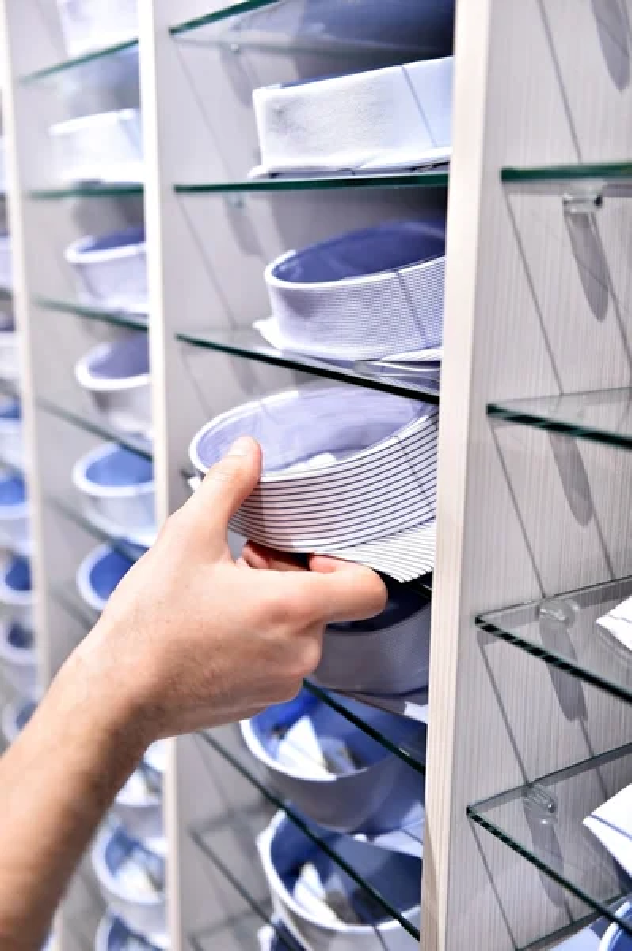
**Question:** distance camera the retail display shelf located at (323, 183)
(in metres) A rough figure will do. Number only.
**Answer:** 1.2

